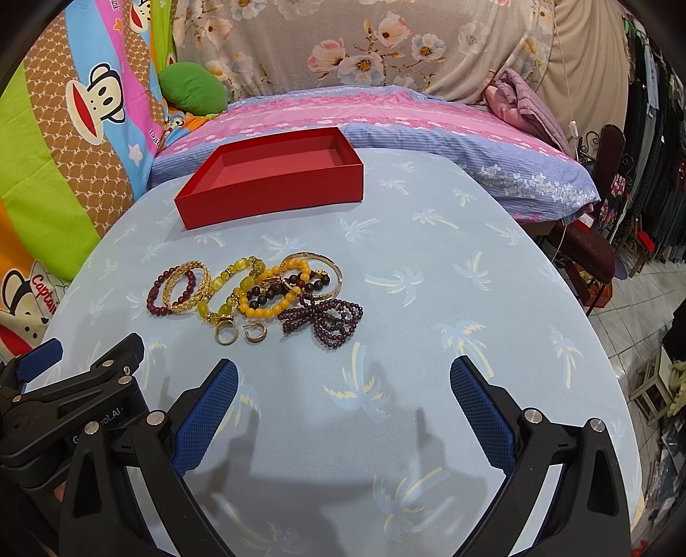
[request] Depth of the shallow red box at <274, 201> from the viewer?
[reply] approximately 306 millimetres
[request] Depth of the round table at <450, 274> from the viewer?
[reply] approximately 232 millimetres
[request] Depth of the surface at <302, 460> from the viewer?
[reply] approximately 133 millimetres
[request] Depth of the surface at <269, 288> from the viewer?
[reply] approximately 217 millimetres
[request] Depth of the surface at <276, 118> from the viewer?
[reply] approximately 624 millimetres
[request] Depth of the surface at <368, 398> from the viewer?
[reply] approximately 160 millimetres
